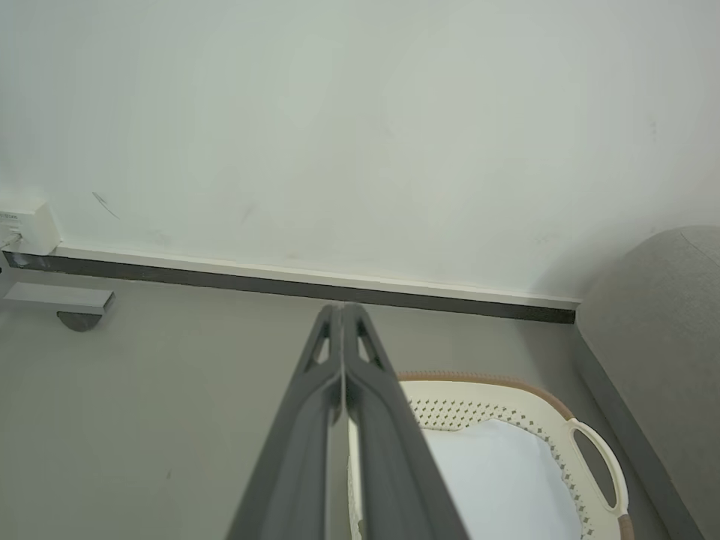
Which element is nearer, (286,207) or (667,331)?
(667,331)

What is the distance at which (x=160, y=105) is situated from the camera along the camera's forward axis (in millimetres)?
547

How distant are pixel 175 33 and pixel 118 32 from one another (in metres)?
0.08

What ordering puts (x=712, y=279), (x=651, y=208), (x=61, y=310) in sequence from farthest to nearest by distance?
(x=651, y=208), (x=61, y=310), (x=712, y=279)

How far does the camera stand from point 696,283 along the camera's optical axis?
51.0cm

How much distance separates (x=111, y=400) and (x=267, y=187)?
427 millimetres

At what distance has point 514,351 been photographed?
2.539 ft

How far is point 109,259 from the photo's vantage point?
2.258 feet

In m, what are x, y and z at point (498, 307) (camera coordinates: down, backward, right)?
(0.083, -0.835, 0.308)

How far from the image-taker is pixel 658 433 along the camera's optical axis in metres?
0.51

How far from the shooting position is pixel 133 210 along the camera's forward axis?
2.124ft

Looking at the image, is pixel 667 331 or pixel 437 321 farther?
pixel 437 321

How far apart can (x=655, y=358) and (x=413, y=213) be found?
16.77 inches

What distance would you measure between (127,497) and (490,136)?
2.422 ft

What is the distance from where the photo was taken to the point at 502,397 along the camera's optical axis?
0.52 meters

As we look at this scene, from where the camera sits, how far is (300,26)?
0.50m

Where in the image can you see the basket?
(475, 377)

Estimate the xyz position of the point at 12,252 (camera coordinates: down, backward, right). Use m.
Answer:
(-0.036, -0.652, -0.680)
